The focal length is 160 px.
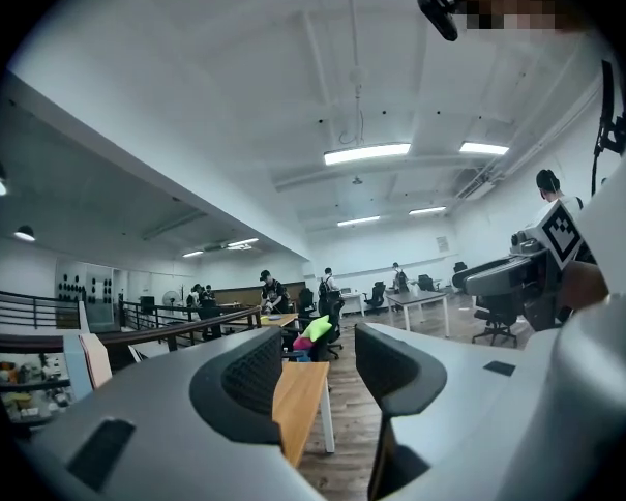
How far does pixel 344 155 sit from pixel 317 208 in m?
2.731

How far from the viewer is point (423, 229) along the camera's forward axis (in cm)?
500.1

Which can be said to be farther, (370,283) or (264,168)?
(370,283)

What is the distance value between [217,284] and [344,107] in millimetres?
6609

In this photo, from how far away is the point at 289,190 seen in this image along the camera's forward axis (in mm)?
3593

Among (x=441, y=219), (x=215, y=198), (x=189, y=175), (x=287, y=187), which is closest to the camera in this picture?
(x=189, y=175)

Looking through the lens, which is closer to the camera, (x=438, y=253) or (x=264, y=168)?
(x=264, y=168)

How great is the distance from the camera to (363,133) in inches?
90.77

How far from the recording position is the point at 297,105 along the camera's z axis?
177.7 centimetres

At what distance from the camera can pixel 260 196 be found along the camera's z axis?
2654mm

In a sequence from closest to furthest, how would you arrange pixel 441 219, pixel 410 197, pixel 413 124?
pixel 413 124 < pixel 410 197 < pixel 441 219

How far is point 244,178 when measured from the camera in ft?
7.211

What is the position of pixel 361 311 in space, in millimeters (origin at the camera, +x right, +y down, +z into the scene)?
(1573, 1972, 4760)

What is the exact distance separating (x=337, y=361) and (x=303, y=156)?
142.64 inches

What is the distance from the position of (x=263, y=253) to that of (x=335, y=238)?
2.751 metres

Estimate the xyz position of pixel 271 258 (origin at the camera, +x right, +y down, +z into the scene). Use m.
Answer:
(-1.551, 0.292, 5.752)

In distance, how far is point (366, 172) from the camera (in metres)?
2.993

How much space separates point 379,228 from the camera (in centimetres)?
529.7

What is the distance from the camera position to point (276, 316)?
8.641 feet

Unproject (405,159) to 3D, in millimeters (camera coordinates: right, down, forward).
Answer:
(1975, -1955, 2792)

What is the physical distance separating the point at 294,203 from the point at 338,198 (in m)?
1.238

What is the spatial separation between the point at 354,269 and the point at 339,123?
167.54 inches

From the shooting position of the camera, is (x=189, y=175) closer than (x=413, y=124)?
Yes
